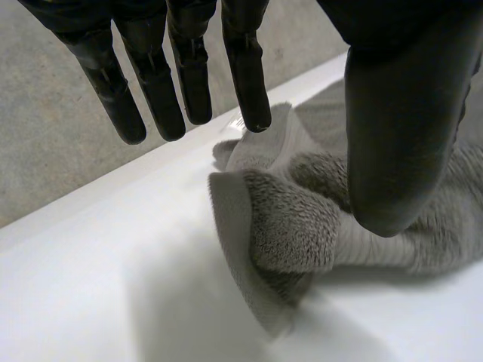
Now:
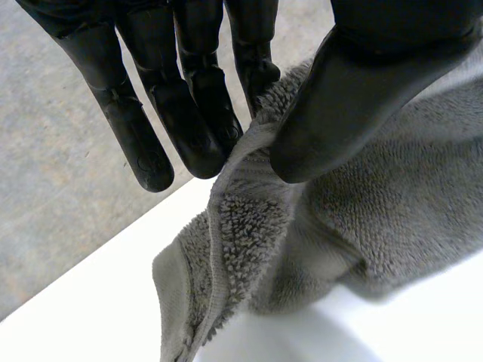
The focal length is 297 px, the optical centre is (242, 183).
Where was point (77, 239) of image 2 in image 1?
[60, 176]
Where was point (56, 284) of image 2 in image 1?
[35, 213]
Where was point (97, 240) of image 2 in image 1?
[79, 180]
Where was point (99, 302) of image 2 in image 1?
[75, 222]
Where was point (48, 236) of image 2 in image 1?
[33, 169]
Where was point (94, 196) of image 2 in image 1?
[81, 139]
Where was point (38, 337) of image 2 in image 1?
[17, 246]
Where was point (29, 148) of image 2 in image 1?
[25, 83]
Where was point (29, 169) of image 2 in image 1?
[23, 103]
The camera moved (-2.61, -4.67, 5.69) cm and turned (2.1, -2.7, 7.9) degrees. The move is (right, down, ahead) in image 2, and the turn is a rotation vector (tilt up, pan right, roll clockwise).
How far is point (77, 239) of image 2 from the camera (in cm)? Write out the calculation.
Same point in image 1: (60, 176)
Lens distortion: small
With the camera's turn undone = (60, 176) rotated by (-2.1, 2.7, -7.9) degrees = (80, 210)
Parallax in y = 210 - 239 = -29 px
Pixels from centre = 210 - 183 = 27 px
Depth = (focal length × move down - pixels from centre × move ahead) / parallax = (297 × (-4.67) - 27 × 5.69) / (-29) = (-1386.99 - 153.63) / (-29) = -1540.62 / (-29) = 53.1 cm
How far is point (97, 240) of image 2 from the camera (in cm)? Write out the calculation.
Same point in image 1: (79, 180)
Lens distortion: small
With the camera's turn undone = (79, 180) rotated by (-2.1, 2.7, -7.9) degrees = (98, 212)
Parallax in y = 212 - 240 = -28 px
Pixels from centre = 212 - 183 = 29 px
Depth = (focal length × move down - pixels from centre × move ahead) / parallax = (297 × (-4.67) - 29 × 5.69) / (-28) = (-1386.99 - 165.01) / (-28) = -1552 / (-28) = 55.4 cm
